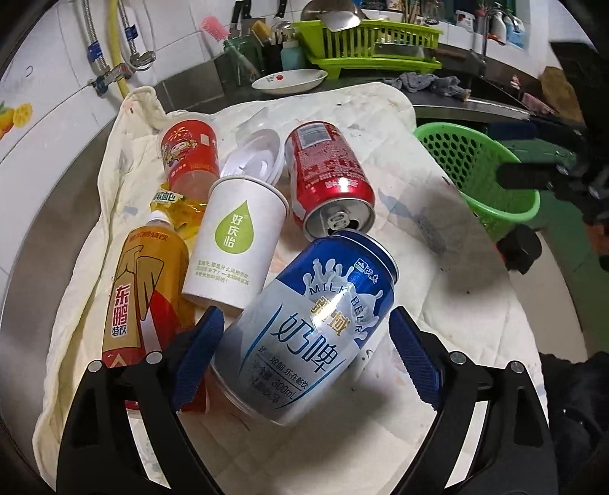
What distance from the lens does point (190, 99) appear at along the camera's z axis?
1.747 ft

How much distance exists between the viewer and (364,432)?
112 millimetres

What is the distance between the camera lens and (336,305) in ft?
0.35

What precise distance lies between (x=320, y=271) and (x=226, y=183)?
0.09 meters

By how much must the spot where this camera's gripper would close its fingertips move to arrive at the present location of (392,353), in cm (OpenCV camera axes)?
(5.9, 3.9, 1.0)

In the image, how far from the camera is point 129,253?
139 mm

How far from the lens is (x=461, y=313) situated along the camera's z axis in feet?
0.48

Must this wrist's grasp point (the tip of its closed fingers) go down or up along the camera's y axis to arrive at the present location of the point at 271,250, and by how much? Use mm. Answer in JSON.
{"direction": "up", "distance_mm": 32}

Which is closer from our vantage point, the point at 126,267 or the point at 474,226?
the point at 126,267

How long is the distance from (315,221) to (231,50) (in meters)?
0.68

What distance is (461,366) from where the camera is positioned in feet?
0.20

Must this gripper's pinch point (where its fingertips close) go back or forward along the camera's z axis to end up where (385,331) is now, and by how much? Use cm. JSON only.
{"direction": "forward", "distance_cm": 2.0}

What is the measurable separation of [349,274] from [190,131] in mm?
240

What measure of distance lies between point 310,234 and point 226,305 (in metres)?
0.08

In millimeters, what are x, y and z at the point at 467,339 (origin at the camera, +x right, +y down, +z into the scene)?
(120, 69, 134)

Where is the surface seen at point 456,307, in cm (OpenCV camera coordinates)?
(11.6, 4.8, 15.0)

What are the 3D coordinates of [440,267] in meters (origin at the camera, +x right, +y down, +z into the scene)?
(0.111, 0.018, 0.172)

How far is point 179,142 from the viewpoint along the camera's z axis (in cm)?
21.3

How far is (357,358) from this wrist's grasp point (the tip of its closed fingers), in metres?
0.06

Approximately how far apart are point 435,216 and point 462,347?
0.408 feet

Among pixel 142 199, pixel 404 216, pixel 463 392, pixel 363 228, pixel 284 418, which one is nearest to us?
pixel 463 392

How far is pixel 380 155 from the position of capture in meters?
0.26

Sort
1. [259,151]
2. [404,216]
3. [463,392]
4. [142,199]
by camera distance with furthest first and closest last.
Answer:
[142,199]
[259,151]
[404,216]
[463,392]

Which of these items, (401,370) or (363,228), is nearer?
(401,370)

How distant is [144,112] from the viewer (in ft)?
1.09

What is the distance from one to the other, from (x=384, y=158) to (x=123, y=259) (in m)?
0.29

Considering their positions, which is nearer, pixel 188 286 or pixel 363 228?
pixel 188 286
